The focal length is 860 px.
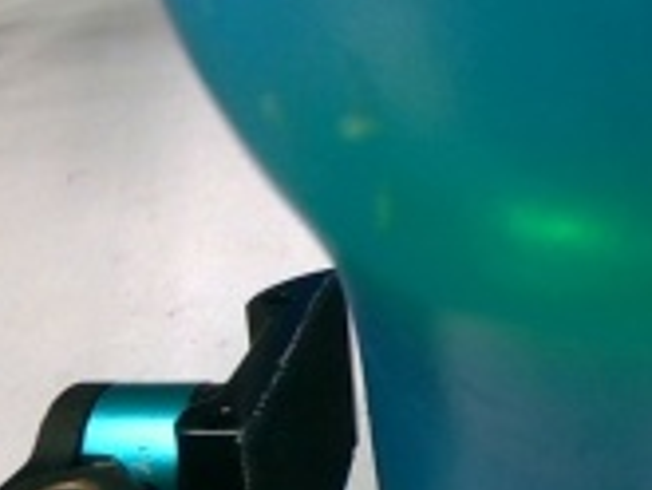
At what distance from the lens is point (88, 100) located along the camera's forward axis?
1.105 feet

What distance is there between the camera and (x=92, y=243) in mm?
270

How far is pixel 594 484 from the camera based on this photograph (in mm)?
58

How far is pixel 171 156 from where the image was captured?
0.978 ft

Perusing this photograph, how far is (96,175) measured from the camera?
298mm

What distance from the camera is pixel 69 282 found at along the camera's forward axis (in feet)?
0.85

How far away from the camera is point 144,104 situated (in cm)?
32.8

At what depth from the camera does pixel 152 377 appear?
224mm

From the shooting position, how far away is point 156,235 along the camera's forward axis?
0.878ft
